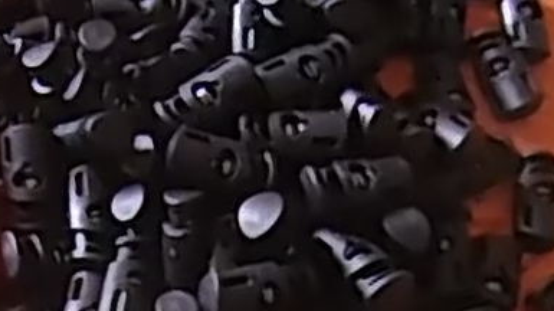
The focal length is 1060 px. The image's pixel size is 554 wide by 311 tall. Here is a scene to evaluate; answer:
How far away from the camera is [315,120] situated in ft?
0.897

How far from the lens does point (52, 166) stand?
0.877 ft

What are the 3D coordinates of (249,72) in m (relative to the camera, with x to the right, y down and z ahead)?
(-0.007, -0.022, 0.278)

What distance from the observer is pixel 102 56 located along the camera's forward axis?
0.916 feet

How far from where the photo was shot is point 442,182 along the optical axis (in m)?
0.290

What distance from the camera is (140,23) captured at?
0.289m

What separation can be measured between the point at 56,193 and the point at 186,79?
4.5 cm

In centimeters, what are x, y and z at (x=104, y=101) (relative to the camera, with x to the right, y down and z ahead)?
(-4.5, -1.4, 27.3)

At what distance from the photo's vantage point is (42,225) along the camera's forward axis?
0.262 meters

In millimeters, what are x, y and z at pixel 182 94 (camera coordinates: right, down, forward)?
(-25, -16, 274)

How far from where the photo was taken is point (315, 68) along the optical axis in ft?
0.928

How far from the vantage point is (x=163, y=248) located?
0.259 metres

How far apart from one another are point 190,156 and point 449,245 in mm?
75

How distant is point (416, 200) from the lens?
10.84 inches
